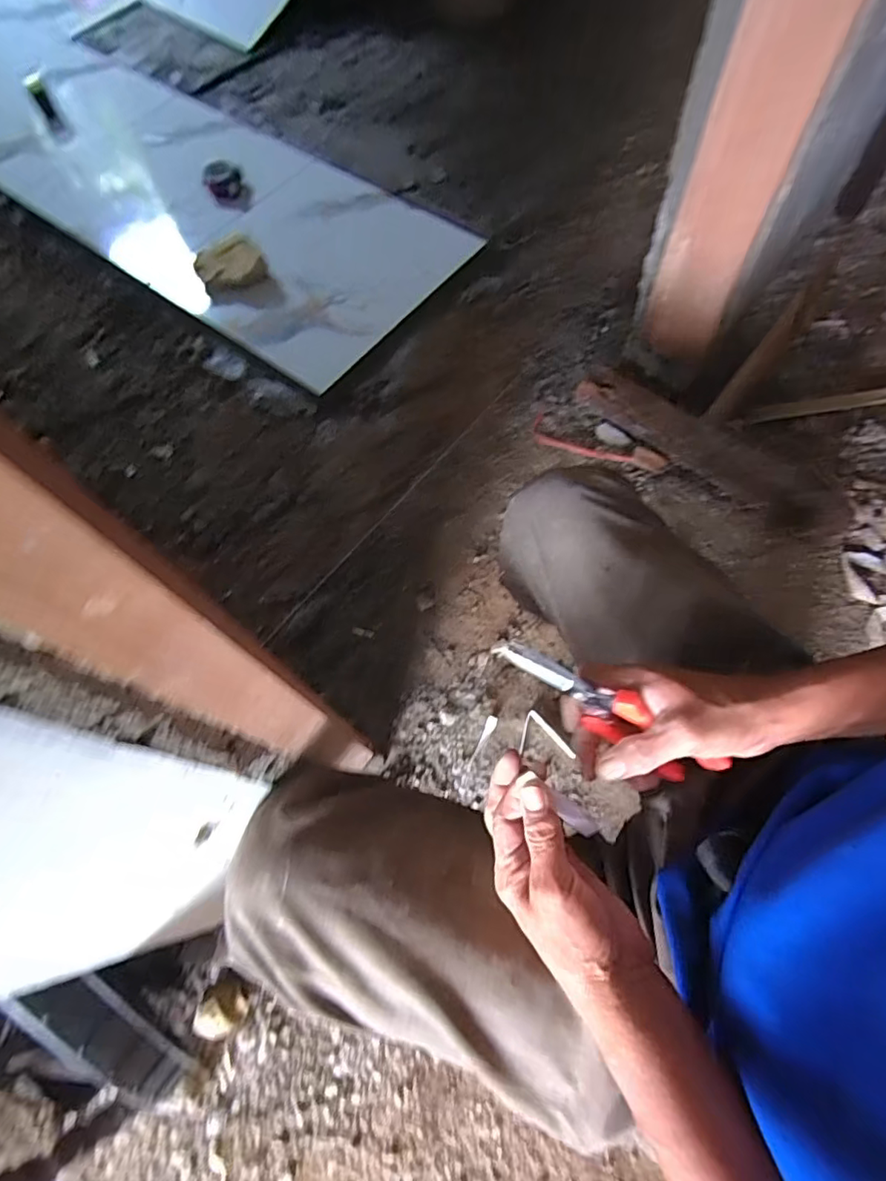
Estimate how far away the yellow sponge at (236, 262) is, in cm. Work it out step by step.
Opposite edges: (199, 279), (261, 251)
True size ≈ 12.7 cm
Size in the image = √((261 − 199)² + (279 − 251)²) = 68 px
Focal length ≈ 570 px
Depth = focal length × true size / size in the image = 570 × 12.7 / 68 = 106.5 cm
